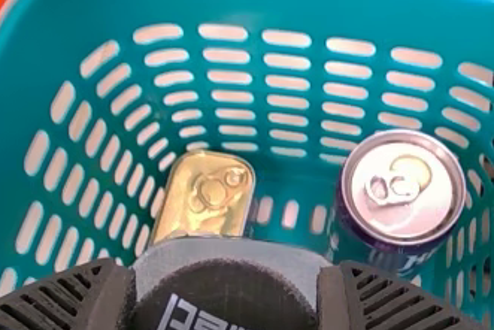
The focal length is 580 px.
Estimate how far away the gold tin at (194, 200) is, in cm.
37.5
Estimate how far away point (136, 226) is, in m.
0.38
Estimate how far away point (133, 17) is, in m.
0.30
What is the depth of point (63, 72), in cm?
28.4
